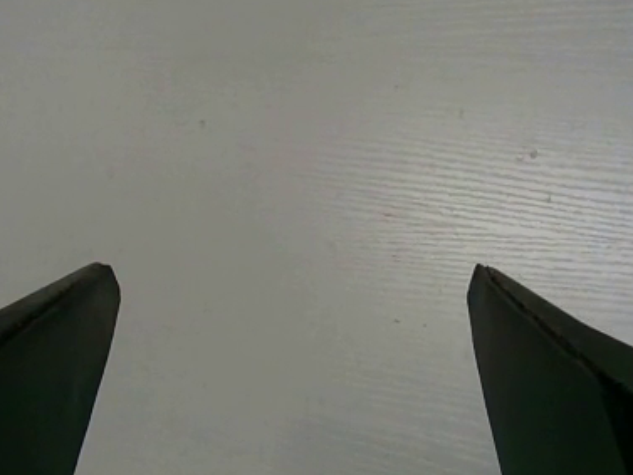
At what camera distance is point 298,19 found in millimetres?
371

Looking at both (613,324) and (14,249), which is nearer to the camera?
(613,324)

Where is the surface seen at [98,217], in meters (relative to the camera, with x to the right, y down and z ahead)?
(-0.133, -0.013, 0.402)

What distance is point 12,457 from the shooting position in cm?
10.2

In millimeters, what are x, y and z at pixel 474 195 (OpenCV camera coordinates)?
(75, -20, 312)

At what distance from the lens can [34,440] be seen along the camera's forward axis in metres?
0.109

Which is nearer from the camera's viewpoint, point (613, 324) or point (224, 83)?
point (613, 324)

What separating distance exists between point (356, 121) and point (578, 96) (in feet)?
0.358

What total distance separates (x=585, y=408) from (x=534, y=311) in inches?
1.10

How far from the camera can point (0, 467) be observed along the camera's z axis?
9.9 cm

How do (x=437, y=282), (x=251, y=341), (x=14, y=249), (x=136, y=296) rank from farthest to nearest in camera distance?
(x=14, y=249) > (x=136, y=296) > (x=251, y=341) > (x=437, y=282)

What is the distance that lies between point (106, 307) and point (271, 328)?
19.9 centimetres

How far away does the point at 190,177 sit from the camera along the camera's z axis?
0.380 m

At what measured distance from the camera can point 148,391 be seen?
1.196 ft

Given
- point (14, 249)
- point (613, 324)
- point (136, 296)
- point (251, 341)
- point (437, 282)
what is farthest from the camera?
point (14, 249)

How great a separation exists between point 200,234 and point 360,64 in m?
0.128

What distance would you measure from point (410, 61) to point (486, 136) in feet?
0.193

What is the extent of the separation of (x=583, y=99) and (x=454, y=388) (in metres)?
0.145

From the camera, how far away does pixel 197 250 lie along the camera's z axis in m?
0.368

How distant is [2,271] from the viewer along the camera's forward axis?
42.7 cm

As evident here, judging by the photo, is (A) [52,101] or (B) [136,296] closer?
(B) [136,296]

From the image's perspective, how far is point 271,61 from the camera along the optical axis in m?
0.372

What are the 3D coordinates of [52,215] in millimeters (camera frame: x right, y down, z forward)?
(-168, -14, 418)
